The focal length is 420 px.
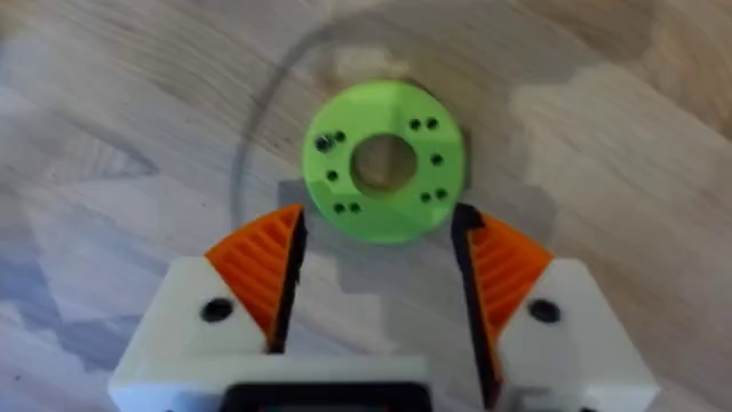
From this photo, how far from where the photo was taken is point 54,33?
0.227 metres

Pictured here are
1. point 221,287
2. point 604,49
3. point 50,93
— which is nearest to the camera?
point 221,287

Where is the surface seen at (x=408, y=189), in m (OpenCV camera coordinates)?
(0.021, -0.006, 0.229)

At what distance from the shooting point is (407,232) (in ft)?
0.771

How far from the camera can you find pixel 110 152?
24.7 cm

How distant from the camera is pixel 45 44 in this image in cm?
22.9

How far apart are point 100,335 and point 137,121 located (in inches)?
6.22

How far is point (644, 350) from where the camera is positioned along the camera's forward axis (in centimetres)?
27.5

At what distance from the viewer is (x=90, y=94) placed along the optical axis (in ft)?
0.777

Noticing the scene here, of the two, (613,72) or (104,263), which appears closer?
(613,72)

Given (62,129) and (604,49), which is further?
(62,129)

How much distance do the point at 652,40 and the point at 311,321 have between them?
0.254 meters

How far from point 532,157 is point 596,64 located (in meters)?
0.057

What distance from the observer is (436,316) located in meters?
0.273

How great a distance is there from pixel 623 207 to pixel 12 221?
37.6 centimetres

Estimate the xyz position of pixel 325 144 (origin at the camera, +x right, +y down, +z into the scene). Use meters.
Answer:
(-0.024, -0.029, 0.220)

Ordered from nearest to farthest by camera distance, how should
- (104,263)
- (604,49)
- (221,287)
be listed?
1. (221,287)
2. (604,49)
3. (104,263)

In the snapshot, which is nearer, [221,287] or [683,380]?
[221,287]

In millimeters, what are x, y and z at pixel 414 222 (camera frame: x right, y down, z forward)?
(24, 13, 233)

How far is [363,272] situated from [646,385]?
0.634 ft

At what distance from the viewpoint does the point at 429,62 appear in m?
0.223

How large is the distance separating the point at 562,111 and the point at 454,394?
7.91 inches

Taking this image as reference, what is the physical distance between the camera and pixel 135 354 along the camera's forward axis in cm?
12.7
